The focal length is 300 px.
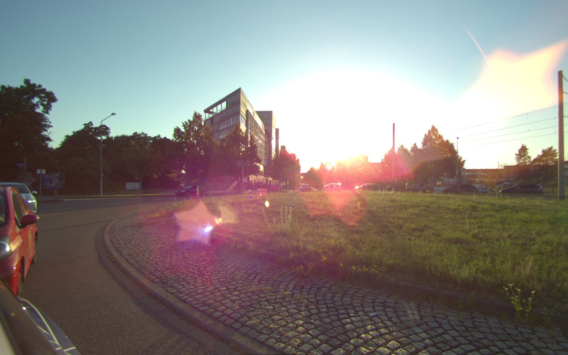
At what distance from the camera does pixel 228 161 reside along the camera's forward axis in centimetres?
5184

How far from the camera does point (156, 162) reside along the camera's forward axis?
42509mm

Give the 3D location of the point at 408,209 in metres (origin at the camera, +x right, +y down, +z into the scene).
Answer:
(5.07, 1.28, 11.65)

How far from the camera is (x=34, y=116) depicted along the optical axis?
132 ft

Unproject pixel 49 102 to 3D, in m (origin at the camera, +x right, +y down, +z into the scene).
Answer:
(-32.58, -10.12, 41.74)

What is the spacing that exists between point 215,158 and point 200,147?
4.13m

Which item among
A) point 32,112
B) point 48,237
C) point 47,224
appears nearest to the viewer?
point 48,237

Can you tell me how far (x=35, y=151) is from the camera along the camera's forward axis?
38855 mm

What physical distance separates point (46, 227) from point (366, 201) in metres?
13.1

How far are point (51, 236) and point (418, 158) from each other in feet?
241

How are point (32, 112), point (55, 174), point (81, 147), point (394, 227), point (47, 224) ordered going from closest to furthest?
point (394, 227)
point (47, 224)
point (32, 112)
point (55, 174)
point (81, 147)

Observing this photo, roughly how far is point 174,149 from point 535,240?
4628 centimetres

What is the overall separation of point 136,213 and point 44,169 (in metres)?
40.2

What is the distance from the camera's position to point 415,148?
69.2 m

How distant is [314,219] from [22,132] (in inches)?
1772

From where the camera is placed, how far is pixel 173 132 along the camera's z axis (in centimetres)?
5029

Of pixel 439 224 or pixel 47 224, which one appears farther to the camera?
pixel 47 224

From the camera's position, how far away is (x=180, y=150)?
46.4m

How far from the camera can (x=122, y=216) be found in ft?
43.7

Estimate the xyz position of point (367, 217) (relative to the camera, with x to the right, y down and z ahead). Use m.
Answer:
(2.85, 1.29, 9.52)

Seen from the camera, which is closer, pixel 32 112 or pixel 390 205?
pixel 390 205

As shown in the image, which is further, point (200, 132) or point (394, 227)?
point (200, 132)

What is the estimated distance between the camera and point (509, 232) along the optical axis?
6.28m
